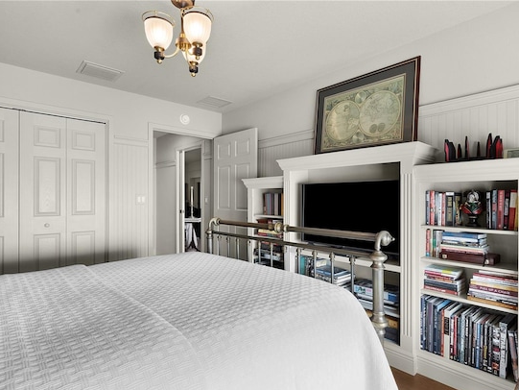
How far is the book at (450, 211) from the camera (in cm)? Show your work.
Endpoints: (451, 191), (451, 226)
Physical size ≈ 23.9 cm
Size in pixels = 226 − 191 = 35 px
Focal length ≈ 310 px
Depth = focal length × physical size / size in pixels = 310 × 23.9 / 35 = 211.7 cm
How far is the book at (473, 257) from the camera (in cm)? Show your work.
Endpoints: (439, 256), (500, 260)
Physical size ≈ 39.6 cm
Size in pixels = √((500 − 439)² + (260 − 256)²) = 61 px
Depth = focal length × physical size / size in pixels = 310 × 39.6 / 61 = 201.2 cm
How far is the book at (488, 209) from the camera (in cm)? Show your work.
Endpoints: (488, 190), (488, 228)
Physical size ≈ 24.2 cm
Size in pixels = 228 − 190 = 38 px
Depth = focal length × physical size / size in pixels = 310 × 24.2 / 38 = 197.4 cm
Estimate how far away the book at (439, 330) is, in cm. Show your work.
Endpoints: (444, 299), (432, 351)
Physical size ≈ 37.0 cm
Size in pixels = √((444 − 432)² + (351 − 299)²) = 53 px
Depth = focal length × physical size / size in pixels = 310 × 37.0 / 53 = 216.4 cm
